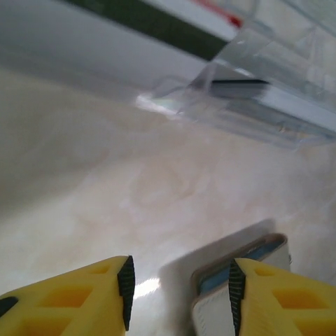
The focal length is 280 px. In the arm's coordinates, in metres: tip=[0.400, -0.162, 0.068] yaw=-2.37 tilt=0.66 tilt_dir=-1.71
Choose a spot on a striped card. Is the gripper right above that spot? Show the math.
Striped card: at (164, 24)
Spot straight below the gripper: (128, 231)
Gap right in the image ≈ -0.003 m
Gap up in the image ≈ 0.083 m
Image right, in the arm's axes = (cos(yaw), sin(yaw)) = (cos(-2.37), sin(-2.37)) = (-0.717, -0.697)
Image up, in the arm's axes = (-sin(yaw), cos(yaw)) = (0.697, -0.717)
Move = gap right × image right + gap up × image up = -0.003 × (-0.717, -0.697) + 0.083 × (0.697, -0.717) = (0.060, -0.057) m
New position = tip + move = (0.400, -0.162) + (0.060, -0.057) = (0.460, -0.219) m
Distance to move = √(0.060² + (-0.057)²) = 0.083 m
Lined up (within 0.02 m)? 0.083 ≥ 0.02, so no
